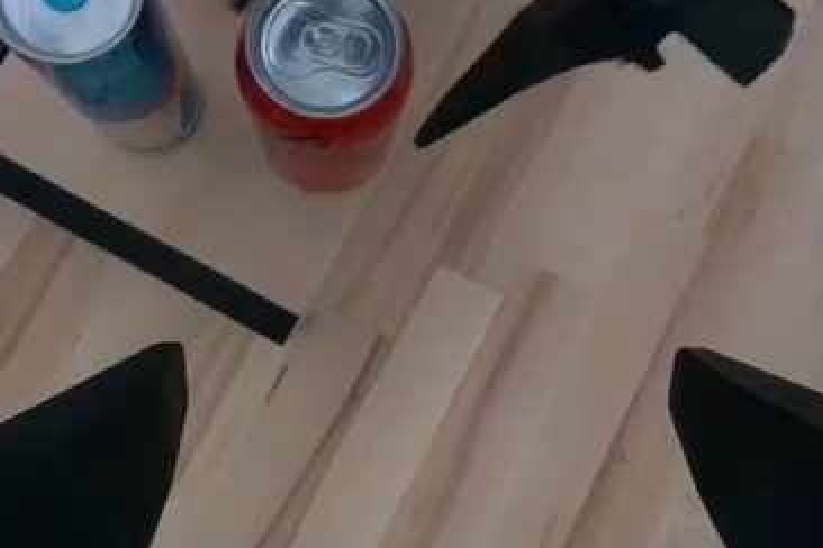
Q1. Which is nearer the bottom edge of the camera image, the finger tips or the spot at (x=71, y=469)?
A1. the spot at (x=71, y=469)

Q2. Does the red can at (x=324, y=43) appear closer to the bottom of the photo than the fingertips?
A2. nope

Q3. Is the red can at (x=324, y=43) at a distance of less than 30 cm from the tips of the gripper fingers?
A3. yep

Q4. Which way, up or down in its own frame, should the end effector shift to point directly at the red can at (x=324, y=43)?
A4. up

